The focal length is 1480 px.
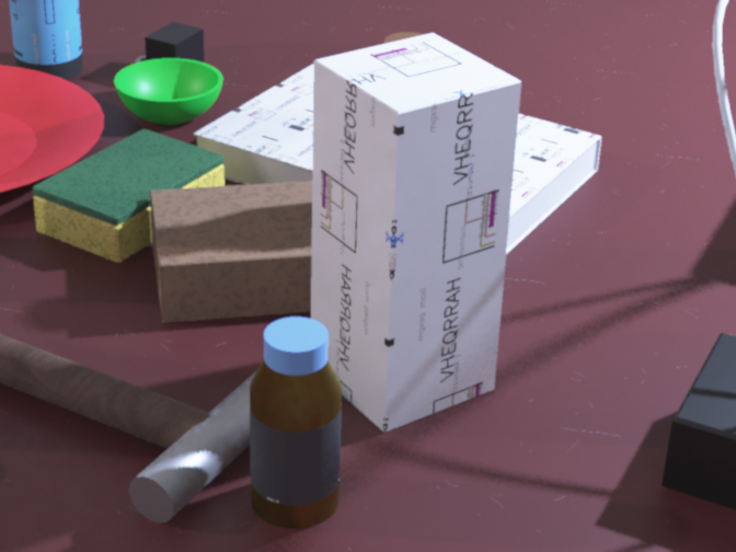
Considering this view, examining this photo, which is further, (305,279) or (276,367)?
(305,279)

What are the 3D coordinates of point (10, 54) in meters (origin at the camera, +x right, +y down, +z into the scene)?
(-0.295, -0.183, 1.224)

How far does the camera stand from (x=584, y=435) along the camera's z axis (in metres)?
0.798

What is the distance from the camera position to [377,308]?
0.764 metres

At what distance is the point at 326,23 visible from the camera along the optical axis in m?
1.306

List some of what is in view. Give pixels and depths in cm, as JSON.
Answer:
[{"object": "bottle", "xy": [295, 427], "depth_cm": 69.4}, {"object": "bowl", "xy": [169, 85], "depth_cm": 115.2}, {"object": "sponge", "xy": [119, 193], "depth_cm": 94.9}, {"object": "box", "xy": [411, 222], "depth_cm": 73.5}]

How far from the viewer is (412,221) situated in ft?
2.411

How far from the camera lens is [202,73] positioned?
1.145 metres

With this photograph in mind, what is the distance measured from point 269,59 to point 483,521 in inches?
23.56

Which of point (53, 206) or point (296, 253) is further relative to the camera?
point (53, 206)

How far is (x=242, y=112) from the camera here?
107.4cm

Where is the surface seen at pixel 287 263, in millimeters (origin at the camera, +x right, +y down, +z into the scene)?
(-48, -7, 875)

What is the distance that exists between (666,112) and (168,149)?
0.407m

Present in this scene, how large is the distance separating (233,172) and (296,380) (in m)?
0.376

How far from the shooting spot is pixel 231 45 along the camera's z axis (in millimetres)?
1255

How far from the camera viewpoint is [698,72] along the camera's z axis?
1.236 m

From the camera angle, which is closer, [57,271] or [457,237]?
[457,237]

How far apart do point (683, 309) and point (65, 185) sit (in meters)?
0.401
